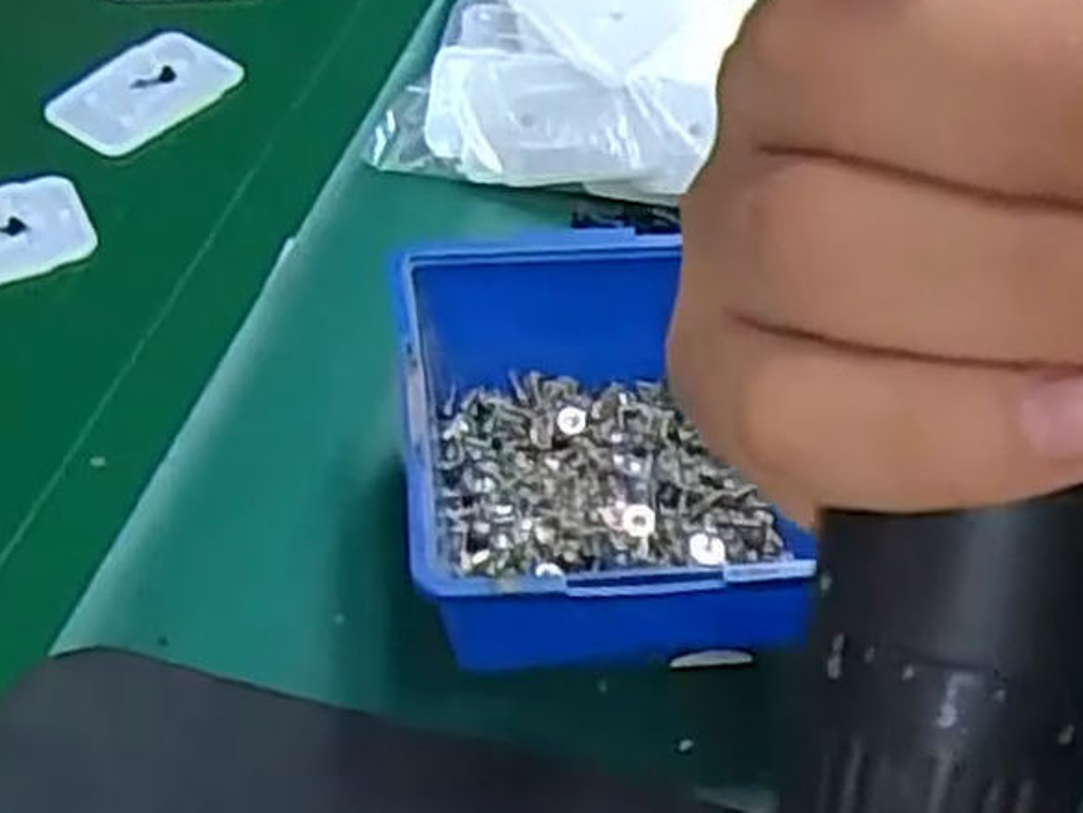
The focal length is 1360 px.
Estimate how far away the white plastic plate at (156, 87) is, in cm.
51.2
